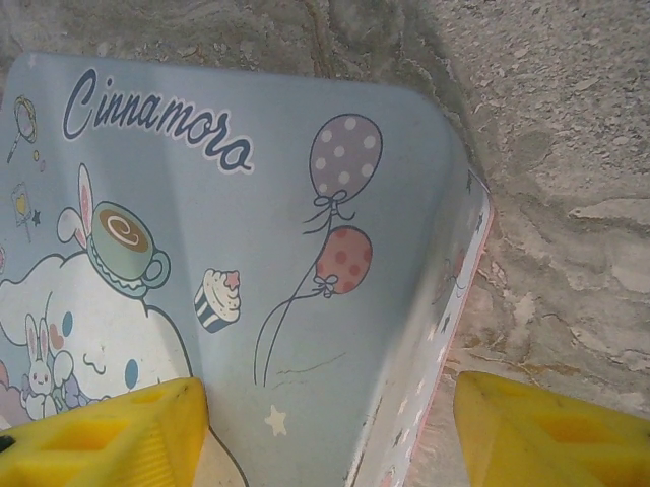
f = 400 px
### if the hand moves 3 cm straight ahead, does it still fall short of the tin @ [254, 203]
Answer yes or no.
No

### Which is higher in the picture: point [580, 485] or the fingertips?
The fingertips

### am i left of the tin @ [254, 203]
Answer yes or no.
No

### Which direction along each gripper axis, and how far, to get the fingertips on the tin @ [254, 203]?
1.7 cm to the left, 4.2 cm up and 1.6 cm forward

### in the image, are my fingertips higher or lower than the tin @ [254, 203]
Lower

